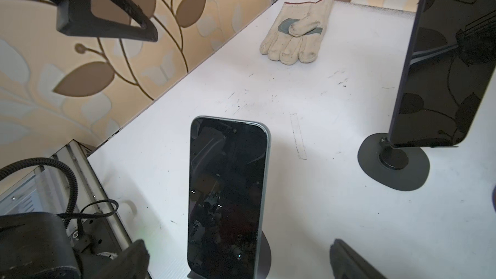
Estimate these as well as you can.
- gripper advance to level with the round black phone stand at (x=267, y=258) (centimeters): 8.6
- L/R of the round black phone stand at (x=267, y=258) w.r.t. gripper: right
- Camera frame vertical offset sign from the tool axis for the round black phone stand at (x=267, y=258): down
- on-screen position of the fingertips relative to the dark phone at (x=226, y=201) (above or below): below
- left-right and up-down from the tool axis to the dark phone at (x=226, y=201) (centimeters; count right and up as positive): [-1.0, -2.3]
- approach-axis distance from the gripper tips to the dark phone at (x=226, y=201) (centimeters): 6.0
